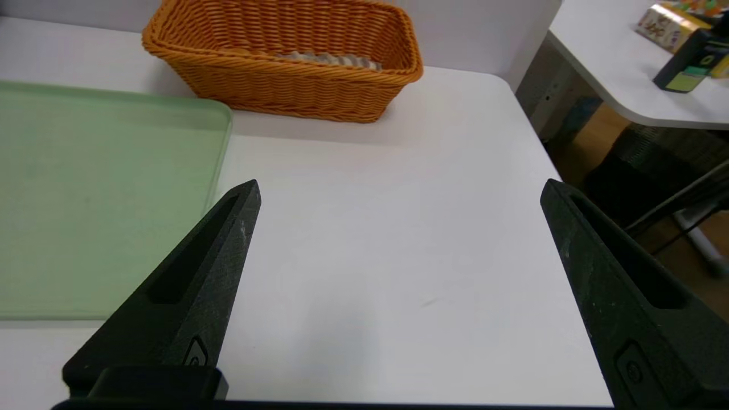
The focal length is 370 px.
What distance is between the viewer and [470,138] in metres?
0.48

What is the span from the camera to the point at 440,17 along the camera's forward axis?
53.3 centimetres

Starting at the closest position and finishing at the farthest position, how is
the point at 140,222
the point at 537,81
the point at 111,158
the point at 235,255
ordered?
the point at 235,255, the point at 140,222, the point at 111,158, the point at 537,81

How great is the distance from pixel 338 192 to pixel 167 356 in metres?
0.33

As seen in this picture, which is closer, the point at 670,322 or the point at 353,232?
the point at 670,322

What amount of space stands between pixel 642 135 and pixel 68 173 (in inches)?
66.07

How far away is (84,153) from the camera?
0.36m

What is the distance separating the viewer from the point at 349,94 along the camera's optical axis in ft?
1.36

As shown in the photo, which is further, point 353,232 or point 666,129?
point 666,129

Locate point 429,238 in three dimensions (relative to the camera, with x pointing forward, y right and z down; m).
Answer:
(0.365, 0.061, 0.031)

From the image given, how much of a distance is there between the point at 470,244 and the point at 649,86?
57.7cm

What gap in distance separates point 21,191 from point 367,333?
0.33 m

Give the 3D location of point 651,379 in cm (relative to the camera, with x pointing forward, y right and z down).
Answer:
(6.9, 5.3, 3.2)

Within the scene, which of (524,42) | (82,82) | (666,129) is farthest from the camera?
(666,129)

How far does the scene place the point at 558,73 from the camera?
0.87 meters

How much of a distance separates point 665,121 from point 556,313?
486 millimetres

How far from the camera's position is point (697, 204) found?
1.41 meters

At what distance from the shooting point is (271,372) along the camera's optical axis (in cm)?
26.5

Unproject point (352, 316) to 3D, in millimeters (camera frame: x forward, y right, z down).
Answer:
(302, -12, 89)

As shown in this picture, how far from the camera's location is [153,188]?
0.35m

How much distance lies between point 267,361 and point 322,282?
0.08m

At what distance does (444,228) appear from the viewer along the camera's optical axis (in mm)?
377

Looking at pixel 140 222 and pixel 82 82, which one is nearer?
pixel 140 222
